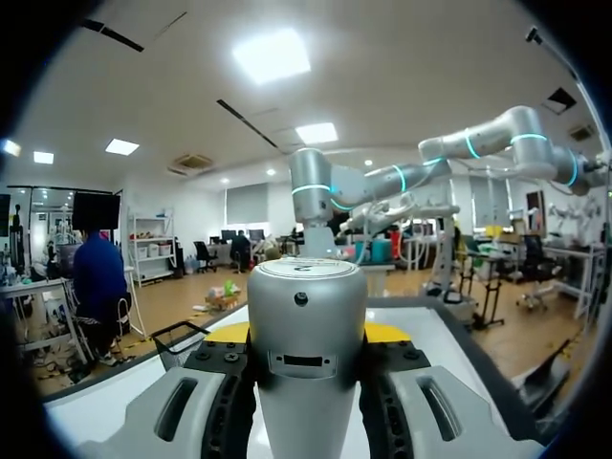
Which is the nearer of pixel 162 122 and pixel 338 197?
pixel 338 197

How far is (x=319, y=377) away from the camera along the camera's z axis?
0.220 ft

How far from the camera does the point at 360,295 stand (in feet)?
0.256

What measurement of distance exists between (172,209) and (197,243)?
1143 mm

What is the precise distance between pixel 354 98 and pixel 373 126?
875 millimetres

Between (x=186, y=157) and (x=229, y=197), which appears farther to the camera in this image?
(x=229, y=197)

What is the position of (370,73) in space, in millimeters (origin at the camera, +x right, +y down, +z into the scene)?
(629, -1732, 1551)

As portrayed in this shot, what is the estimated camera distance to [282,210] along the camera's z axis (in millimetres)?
5260

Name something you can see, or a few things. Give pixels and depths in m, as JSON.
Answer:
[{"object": "probe", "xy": [306, 316], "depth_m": 0.069}]

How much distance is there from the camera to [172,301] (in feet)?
8.317

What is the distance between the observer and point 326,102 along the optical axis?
219.2 centimetres

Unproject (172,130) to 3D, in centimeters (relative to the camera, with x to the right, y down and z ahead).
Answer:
(-210.8, -162.2, 223.4)

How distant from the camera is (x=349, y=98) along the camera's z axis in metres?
2.092

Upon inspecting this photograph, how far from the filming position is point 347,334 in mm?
72

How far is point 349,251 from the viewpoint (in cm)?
179.9

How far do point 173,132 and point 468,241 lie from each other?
4328mm

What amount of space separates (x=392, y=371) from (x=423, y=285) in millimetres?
2466

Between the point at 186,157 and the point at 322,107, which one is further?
the point at 186,157
